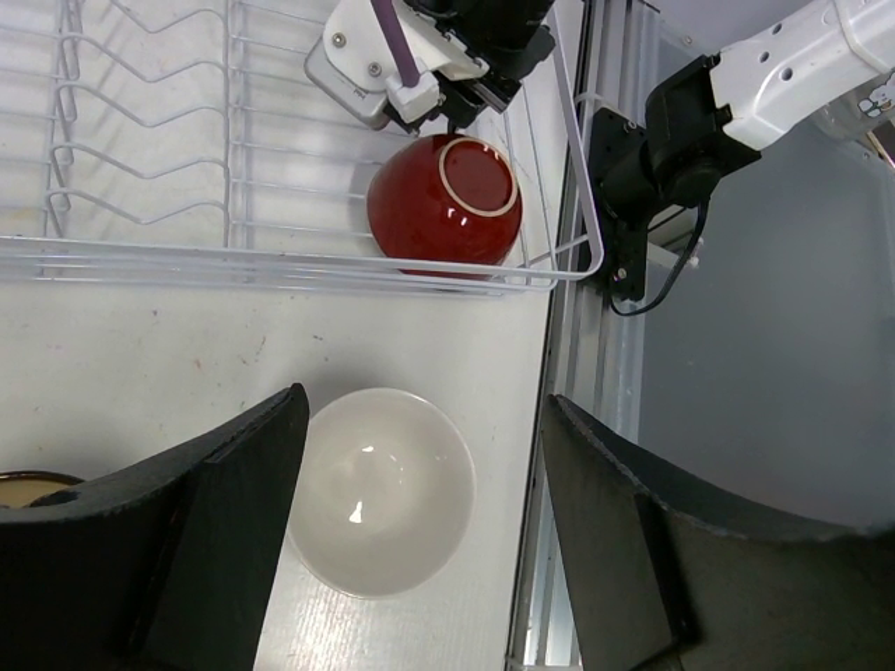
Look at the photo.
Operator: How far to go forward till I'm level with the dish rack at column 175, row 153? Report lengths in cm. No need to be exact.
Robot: 25
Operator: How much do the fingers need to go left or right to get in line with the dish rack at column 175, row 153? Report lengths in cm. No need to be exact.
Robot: 18 to the left
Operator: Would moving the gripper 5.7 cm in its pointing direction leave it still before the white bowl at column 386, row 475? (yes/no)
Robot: Yes
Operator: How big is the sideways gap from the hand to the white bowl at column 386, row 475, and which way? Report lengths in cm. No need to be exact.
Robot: 4 to the left
